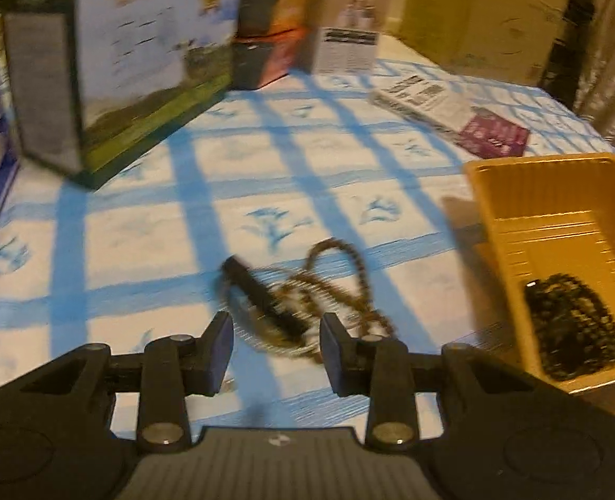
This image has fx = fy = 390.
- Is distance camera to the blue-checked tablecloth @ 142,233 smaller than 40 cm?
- Yes
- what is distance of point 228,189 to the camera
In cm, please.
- Around 36.4 cm.
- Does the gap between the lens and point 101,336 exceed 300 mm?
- No
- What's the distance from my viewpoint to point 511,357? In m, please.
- Approximately 0.279 m.
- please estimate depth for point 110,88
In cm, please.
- 28.8 cm from the camera.
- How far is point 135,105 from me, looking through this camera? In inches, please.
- Depth: 13.1 in.
